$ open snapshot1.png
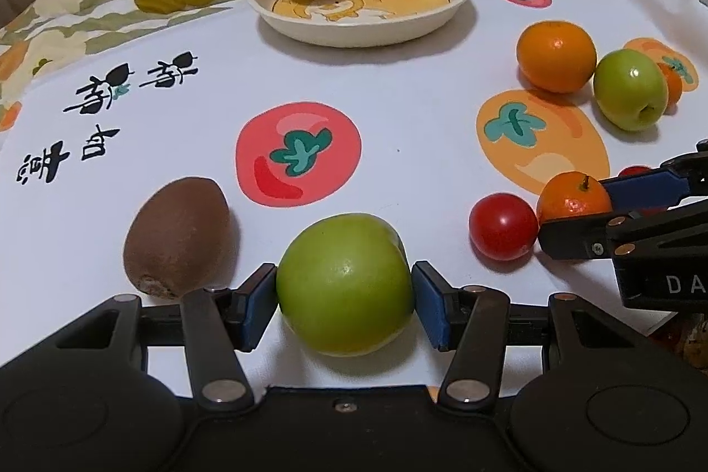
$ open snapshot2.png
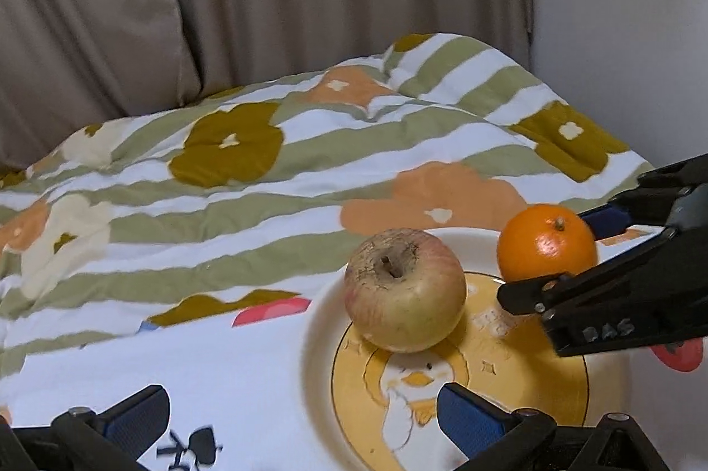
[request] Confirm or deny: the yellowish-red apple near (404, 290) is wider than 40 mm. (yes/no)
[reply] Yes
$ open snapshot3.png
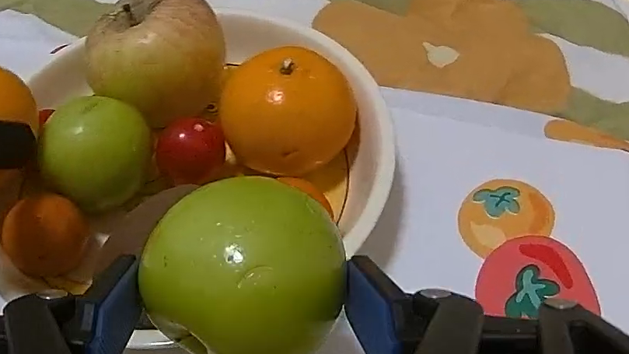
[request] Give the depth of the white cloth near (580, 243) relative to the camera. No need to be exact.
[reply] Approx. 228 mm
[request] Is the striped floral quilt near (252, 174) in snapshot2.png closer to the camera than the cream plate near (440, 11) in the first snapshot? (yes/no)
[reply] No
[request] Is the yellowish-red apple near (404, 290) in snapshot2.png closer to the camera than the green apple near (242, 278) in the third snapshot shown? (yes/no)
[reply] No
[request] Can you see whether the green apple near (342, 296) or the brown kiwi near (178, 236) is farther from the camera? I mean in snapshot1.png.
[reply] The brown kiwi
